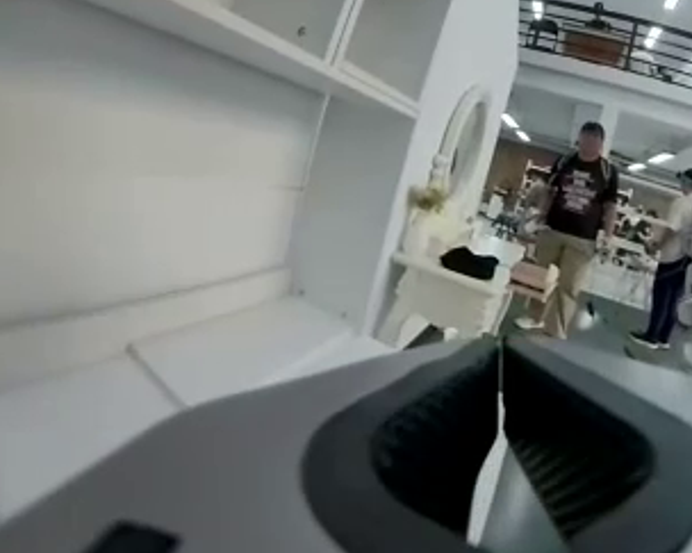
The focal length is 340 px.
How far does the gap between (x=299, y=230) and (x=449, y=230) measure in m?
0.885

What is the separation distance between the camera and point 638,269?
10.230ft

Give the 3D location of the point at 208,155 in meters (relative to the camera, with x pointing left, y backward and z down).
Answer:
(0.250, -0.609, -0.194)

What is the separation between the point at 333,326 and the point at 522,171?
4.666 metres

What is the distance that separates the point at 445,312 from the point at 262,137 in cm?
97.0

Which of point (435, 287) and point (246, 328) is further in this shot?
point (435, 287)

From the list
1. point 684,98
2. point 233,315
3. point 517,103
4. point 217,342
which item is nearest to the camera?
point 217,342

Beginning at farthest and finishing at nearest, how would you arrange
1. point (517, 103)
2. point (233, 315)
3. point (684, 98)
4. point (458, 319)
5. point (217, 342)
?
point (517, 103) > point (684, 98) > point (458, 319) > point (233, 315) > point (217, 342)

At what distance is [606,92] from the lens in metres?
2.738

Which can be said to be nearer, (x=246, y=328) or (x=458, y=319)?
(x=246, y=328)

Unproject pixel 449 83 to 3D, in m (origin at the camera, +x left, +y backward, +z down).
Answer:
(-0.375, -1.207, -0.779)

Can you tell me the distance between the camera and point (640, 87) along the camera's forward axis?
8.037ft

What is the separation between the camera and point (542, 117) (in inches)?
147.63

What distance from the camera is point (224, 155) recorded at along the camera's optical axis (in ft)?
2.080

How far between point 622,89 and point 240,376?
14.437 ft

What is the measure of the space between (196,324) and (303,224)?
12.42 inches

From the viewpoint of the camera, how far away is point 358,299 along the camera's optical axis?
81.1 centimetres

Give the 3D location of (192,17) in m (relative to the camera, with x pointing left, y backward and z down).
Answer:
(0.166, -0.281, -0.223)

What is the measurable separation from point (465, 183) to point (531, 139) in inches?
132.65

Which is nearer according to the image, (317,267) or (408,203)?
(317,267)

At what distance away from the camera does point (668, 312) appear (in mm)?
2343

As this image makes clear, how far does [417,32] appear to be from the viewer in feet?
1.890

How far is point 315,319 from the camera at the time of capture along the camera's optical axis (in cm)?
83.2
